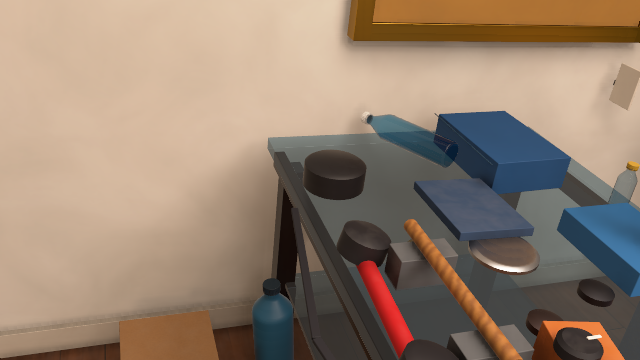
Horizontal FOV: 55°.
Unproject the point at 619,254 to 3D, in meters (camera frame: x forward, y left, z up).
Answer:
(1.236, -0.605, -0.151)

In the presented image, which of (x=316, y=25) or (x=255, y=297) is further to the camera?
(x=255, y=297)

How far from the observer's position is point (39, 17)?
1.437m

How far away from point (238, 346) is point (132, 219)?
21.89 inches

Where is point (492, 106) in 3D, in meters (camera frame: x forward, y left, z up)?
(1.959, -0.552, 0.235)

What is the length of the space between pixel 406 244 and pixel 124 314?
112.8 centimetres

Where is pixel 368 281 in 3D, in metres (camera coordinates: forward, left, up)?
(1.132, -0.090, -0.188)

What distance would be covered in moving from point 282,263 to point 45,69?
82.4cm

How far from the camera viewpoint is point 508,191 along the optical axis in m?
1.538

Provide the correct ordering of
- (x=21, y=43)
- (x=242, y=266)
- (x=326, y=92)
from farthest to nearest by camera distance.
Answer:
(x=242, y=266) → (x=326, y=92) → (x=21, y=43)

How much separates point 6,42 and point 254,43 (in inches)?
23.41

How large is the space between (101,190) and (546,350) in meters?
1.232

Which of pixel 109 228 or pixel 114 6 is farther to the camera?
pixel 109 228

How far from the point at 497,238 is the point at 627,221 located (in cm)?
30.0

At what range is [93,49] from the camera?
1509 millimetres

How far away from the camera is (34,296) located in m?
1.806

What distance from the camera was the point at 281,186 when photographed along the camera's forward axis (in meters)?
1.700

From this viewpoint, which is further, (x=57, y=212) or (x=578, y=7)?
(x=578, y=7)

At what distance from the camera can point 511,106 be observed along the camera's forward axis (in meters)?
1.982

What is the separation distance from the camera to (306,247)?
79.52 inches

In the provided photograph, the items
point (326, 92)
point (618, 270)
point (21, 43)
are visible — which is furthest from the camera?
point (326, 92)

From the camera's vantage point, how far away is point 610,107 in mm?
2111

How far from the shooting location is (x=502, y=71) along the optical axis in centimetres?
190.3
